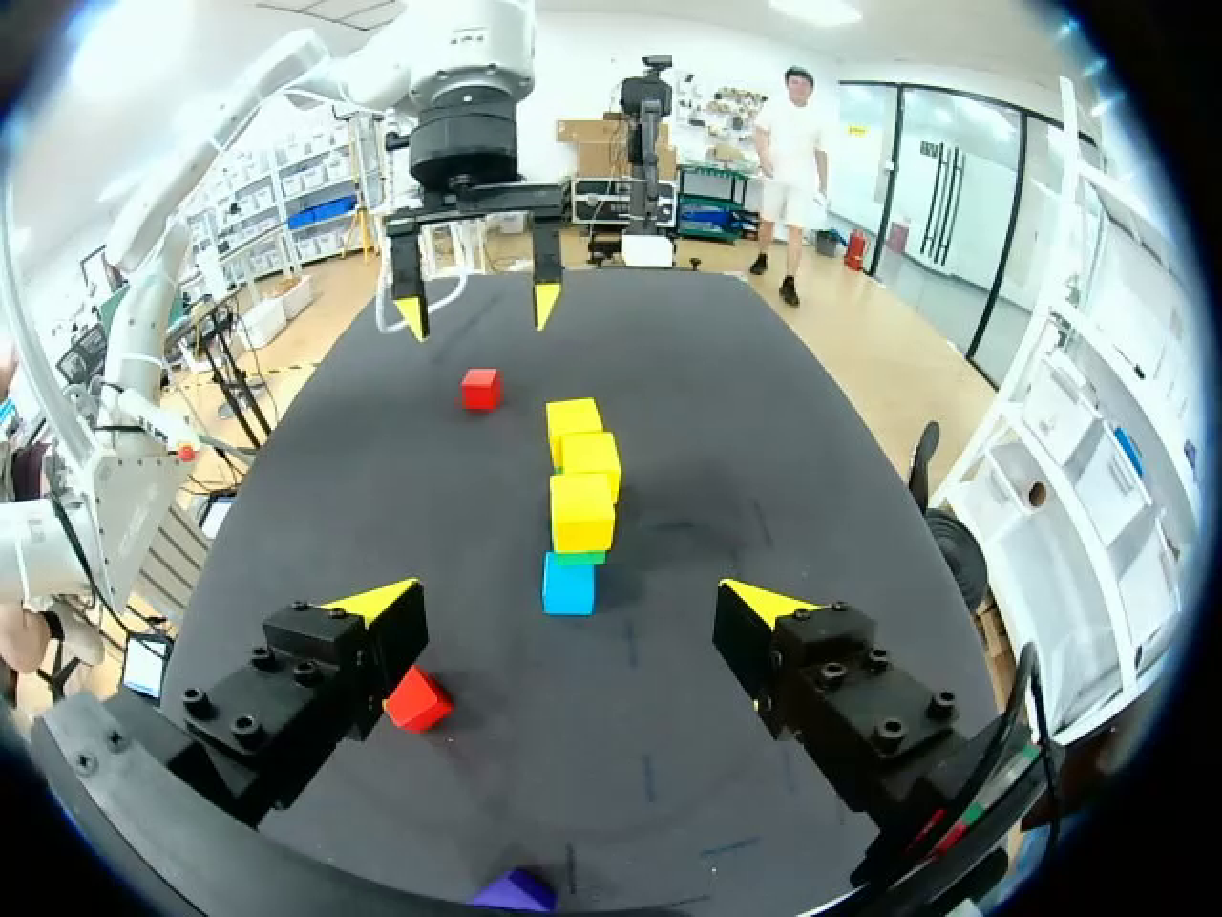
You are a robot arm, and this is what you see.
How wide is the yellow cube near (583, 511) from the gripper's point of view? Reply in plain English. The yellow cube near (583, 511) is approximately 30 millimeters in width.
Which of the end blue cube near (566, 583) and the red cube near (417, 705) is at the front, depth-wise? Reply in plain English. The end blue cube near (566, 583) and the red cube near (417, 705) differ in depth, and the closer of them is the red cube.
